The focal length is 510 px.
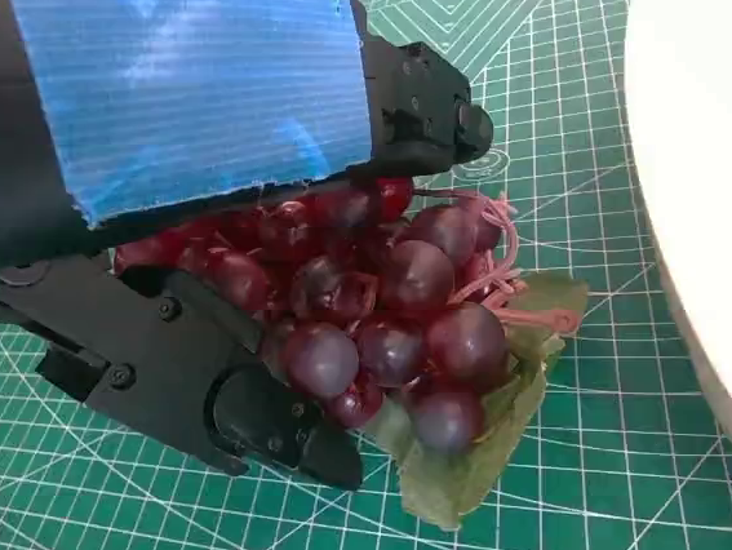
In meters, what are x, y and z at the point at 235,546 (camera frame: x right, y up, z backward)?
(-0.034, -0.071, -0.132)

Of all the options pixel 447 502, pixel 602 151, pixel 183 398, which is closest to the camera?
pixel 183 398

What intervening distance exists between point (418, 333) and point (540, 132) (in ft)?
0.373

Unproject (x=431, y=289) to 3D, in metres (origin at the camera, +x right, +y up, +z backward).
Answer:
(0.015, -0.003, -0.112)

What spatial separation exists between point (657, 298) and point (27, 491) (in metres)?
0.204

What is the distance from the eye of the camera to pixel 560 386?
129 millimetres

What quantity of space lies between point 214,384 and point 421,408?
47 millimetres

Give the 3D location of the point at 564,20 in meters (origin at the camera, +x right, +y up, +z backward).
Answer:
(0.090, 0.115, -0.227)

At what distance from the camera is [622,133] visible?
174 mm

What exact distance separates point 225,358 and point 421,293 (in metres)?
0.045

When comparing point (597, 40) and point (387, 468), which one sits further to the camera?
point (597, 40)

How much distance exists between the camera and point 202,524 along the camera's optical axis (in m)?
0.138

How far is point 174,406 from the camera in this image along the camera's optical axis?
0.267 feet

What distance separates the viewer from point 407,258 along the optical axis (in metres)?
0.113

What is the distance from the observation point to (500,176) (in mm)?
181

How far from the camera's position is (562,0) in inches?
9.32

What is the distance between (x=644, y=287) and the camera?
0.451 feet

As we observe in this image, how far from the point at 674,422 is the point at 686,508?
0.018m

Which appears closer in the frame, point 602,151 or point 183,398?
point 183,398

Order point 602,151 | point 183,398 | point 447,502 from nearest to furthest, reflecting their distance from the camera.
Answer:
point 183,398 < point 447,502 < point 602,151

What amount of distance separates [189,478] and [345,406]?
0.220ft

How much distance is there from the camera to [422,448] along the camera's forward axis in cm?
12.2

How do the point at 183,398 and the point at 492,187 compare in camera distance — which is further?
the point at 492,187
